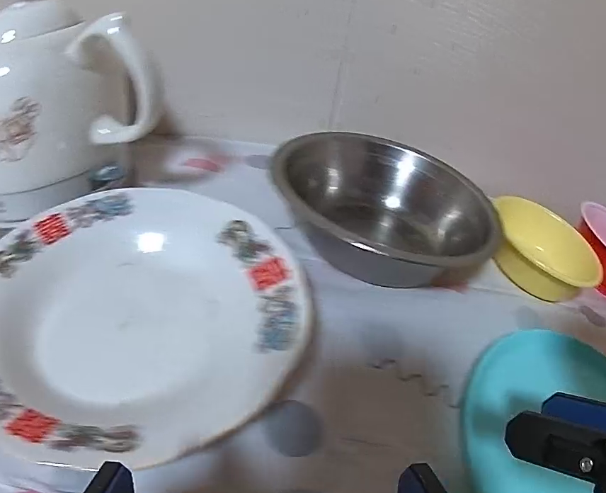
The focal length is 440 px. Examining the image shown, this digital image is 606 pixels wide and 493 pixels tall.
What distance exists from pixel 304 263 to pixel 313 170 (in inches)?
3.54

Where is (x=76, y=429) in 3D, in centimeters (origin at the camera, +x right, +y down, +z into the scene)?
(-9.9, 7.6, 15.8)

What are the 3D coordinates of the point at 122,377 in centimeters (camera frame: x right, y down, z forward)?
(-9.5, 6.6, 20.7)

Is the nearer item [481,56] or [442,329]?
[442,329]

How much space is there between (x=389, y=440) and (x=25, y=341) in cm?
20.9

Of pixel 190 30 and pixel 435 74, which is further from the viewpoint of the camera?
pixel 435 74

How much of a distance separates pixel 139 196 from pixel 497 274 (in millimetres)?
289

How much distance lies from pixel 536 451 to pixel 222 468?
13.9cm

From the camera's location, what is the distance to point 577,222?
0.513m

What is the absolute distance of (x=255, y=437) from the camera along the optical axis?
195mm

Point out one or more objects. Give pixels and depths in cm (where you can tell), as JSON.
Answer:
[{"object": "steel bowl", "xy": [385, 207], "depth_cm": 37.6}, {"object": "table", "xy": [339, 353], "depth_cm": 24.6}, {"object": "yellow bowl", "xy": [548, 257]}, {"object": "white ceramic kettle", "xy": [42, 98], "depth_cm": 23.8}]

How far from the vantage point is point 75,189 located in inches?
11.31

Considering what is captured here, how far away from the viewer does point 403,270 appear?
276mm

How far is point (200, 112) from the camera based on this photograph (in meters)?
0.421

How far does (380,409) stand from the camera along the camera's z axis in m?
0.221

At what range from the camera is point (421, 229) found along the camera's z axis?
36.6 cm

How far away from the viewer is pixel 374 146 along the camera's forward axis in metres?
0.372

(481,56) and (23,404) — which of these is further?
(481,56)
